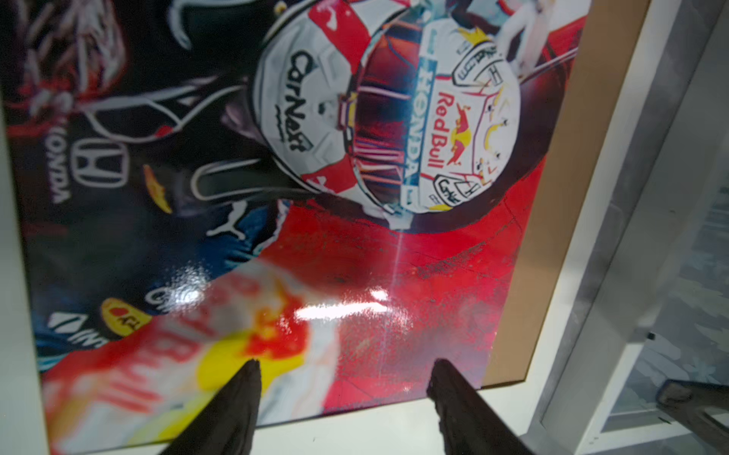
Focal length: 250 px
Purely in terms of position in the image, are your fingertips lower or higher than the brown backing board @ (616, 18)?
lower
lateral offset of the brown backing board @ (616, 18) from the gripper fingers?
right by 5.3 inches
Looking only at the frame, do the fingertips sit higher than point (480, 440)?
yes
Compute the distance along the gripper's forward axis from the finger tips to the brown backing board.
3.7 inches
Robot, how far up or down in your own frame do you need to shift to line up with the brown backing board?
up by 4.7 inches
